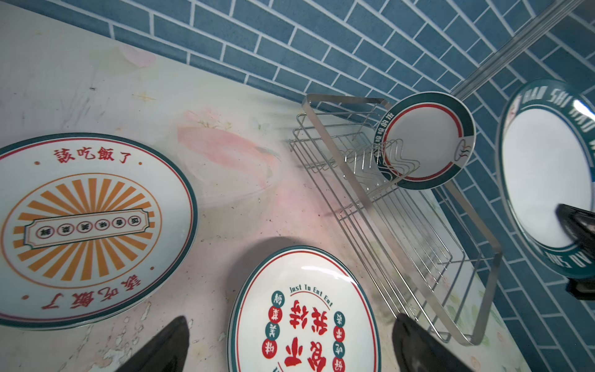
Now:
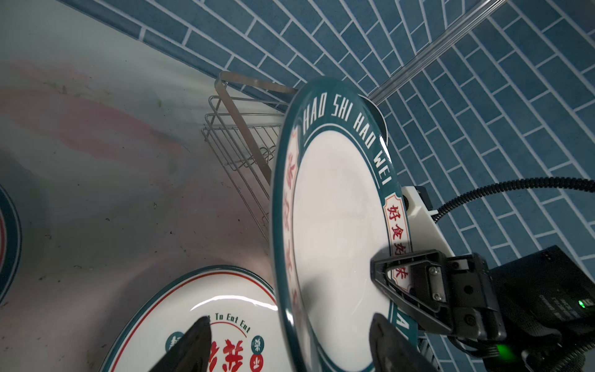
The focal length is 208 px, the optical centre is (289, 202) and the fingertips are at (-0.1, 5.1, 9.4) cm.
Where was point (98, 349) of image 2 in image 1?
[231, 292]
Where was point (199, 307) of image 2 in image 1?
[292, 277]
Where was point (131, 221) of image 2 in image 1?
[245, 210]
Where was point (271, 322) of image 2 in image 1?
[351, 298]
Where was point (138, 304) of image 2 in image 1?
[253, 264]
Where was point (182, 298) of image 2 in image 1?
[280, 267]
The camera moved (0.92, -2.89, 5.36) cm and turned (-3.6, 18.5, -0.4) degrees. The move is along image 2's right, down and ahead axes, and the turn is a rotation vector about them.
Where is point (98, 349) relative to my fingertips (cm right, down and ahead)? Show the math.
Match in image 1: (231, 292)
Lens distortion: small
With the camera's turn undone = (231, 292) rotated by (3.6, -18.5, 0.4) degrees = (151, 289)
Parallax in y = 289 - 349 = -60 px
Pixels from centre = 289 - 202 = 87 px
Depth = (focal length × move down - pixels from centre × move ahead) / parallax = (208 × (-2.89) - 87 × 5.36) / (-60) = (-601.12 - 466.32) / (-60) = -1067.44 / (-60) = 17.8 cm
Right of the camera ≈ -16.4 cm
Down from the camera ≈ 11.7 cm
From the fingertips = (right, down, depth) - fingertips = (-16.4, 11.7, 17.8) - (-0.1, 5.1, 9.4) = (-16.3, 6.6, 8.4) cm
Between the fingers? no
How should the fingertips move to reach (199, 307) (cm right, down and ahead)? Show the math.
Match in image 1: (292, 277)
Lens distortion: small
With the camera's turn undone = (292, 277) rotated by (3.6, -18.5, 0.4) degrees = (223, 266)
Parallax in y = 266 - 307 = -41 px
Pixels from centre = 266 - 202 = 64 px
Depth = (focal length × move down - pixels from centre × move ahead) / parallax = (208 × (-2.89) - 64 × 5.36) / (-41) = (-601.12 - 343.04) / (-41) = -944.16 / (-41) = 23.0 cm
Right of the camera ≈ -9.9 cm
Down from the camera ≈ 10.7 cm
From the fingertips = (right, down, depth) - fingertips = (-9.9, 10.7, 23.0) - (-0.1, 5.1, 9.4) = (-9.8, 5.6, 13.6) cm
Between the fingers? no
